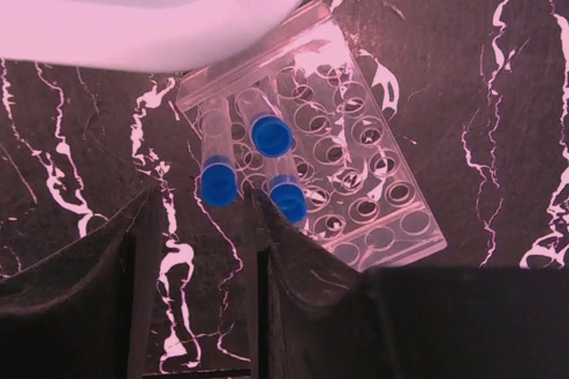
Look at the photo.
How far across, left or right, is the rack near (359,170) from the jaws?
right: 80mm

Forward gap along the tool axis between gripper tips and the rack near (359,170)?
75mm

